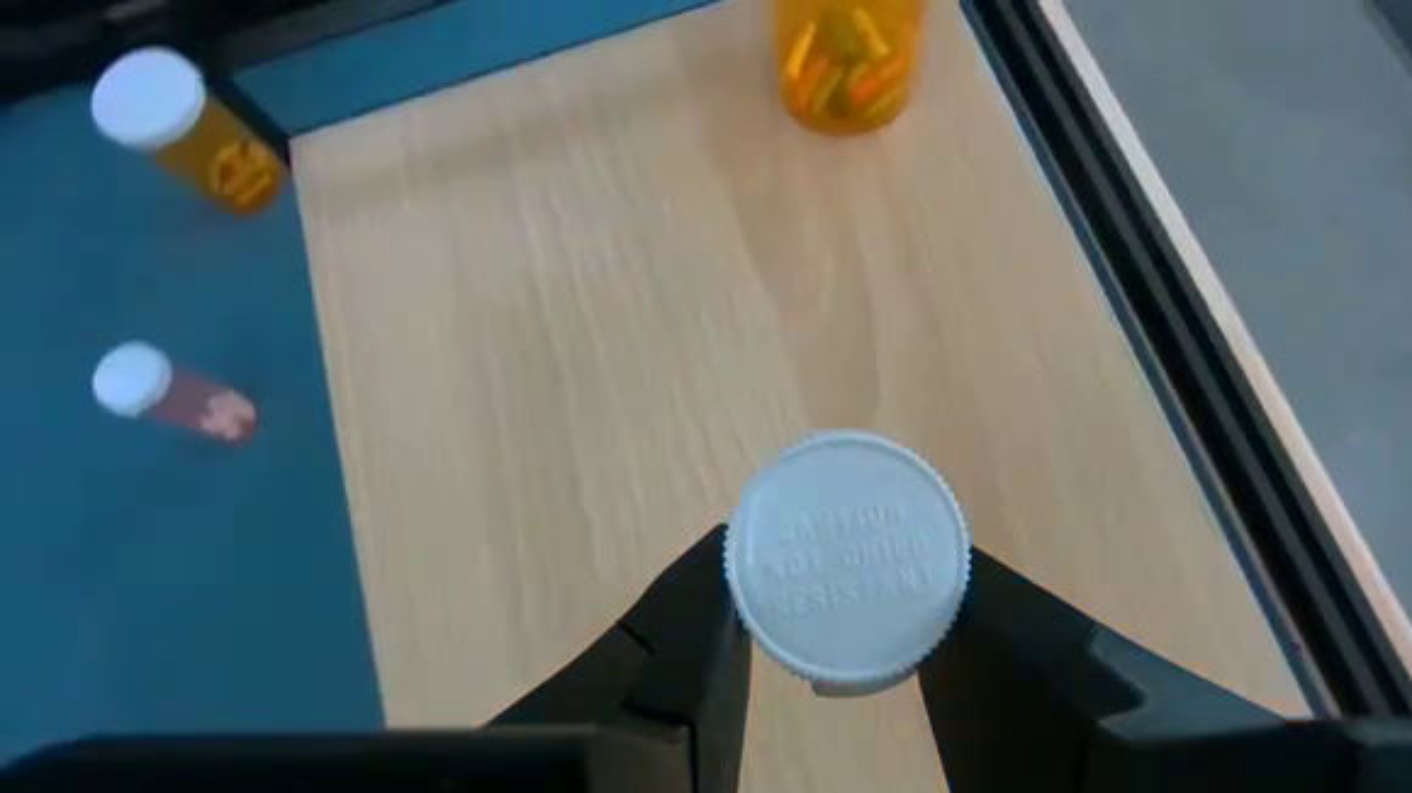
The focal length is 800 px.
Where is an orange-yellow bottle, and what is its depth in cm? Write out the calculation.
Pixel: (845, 40)
Edge pixels: (777, 66), (914, 66)
Apparent size = 914 - 777 = 137 px
Actual size ≈ 3.6 cm
Distance = focal length · actual size / apparent size = 800 · 3.6 / 137 = 21.0 cm
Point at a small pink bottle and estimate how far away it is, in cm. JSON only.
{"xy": [149, 390], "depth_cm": 31.0}
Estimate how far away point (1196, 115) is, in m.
1.29
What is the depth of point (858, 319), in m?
0.20
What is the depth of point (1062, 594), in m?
0.18
